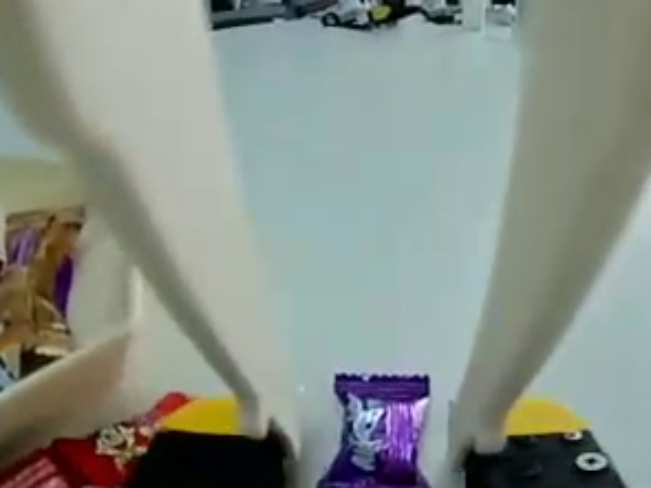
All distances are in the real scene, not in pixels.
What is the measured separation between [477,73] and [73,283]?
55.7 cm

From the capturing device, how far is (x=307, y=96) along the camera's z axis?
442 millimetres

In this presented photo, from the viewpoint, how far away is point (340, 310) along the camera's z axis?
174mm

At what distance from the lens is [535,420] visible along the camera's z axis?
8.9cm

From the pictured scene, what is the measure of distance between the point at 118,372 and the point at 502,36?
3.701 feet

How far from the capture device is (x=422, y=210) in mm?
241

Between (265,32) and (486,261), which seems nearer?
(486,261)

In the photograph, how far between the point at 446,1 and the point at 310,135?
1188mm

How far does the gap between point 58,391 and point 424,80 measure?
50.5cm

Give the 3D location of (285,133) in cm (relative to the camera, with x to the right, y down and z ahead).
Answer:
(-3.1, -8.3, 34.7)

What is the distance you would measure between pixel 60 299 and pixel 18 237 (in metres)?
0.035

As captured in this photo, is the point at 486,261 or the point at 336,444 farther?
the point at 486,261

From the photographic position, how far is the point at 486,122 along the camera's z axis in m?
0.378

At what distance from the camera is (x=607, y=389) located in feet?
0.427

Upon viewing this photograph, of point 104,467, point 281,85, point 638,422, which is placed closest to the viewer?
point 104,467

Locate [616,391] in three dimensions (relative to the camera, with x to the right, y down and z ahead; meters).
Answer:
(0.095, 0.053, 0.128)

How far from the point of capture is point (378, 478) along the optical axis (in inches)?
4.02

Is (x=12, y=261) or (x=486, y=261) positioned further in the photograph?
(x=486, y=261)

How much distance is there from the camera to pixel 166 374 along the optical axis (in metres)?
0.144

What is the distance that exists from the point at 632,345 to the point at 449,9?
1309 mm

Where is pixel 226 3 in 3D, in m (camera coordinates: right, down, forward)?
(-0.578, -1.306, 2.295)

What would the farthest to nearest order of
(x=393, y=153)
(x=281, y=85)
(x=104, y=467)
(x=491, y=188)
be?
(x=281, y=85), (x=393, y=153), (x=491, y=188), (x=104, y=467)

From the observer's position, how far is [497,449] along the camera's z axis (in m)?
0.077
